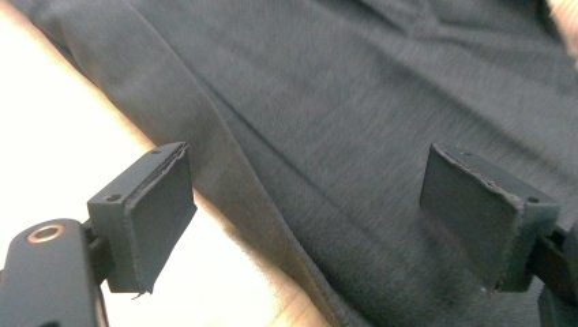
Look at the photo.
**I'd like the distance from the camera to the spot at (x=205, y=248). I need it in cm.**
15.4 centimeters

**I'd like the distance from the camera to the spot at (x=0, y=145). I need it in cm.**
16.4 centimeters

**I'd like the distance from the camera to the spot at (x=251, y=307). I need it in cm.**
14.2 centimeters

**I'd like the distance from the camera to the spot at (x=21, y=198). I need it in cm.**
15.0 centimeters

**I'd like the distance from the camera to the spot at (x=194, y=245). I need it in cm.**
15.4 centimeters

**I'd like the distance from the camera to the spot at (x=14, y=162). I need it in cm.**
15.9 centimeters

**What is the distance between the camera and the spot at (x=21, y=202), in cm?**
14.9 centimeters

